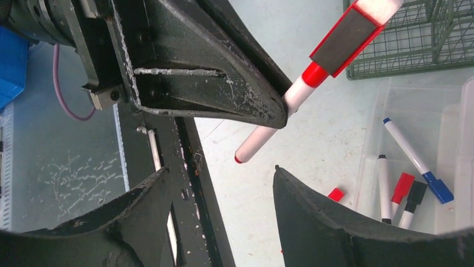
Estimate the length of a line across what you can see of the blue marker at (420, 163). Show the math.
Physical span ≈ 10.5 cm
Opposite edges: (386, 118), (449, 201)
Span in pixels = sqrt((449 - 386)^2 + (201 - 118)^2) = 104 px
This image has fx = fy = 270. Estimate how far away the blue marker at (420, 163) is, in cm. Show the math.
Distance = focal length * physical span / span in pixels = 270 * 10.5 / 104 = 27.3 cm
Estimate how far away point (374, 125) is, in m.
0.326
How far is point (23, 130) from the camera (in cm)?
65.7
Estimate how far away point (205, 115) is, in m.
0.140
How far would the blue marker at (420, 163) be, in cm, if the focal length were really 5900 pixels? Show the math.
Distance = focal length * physical span / span in pixels = 5900 * 10.5 / 104 = 595.7 cm
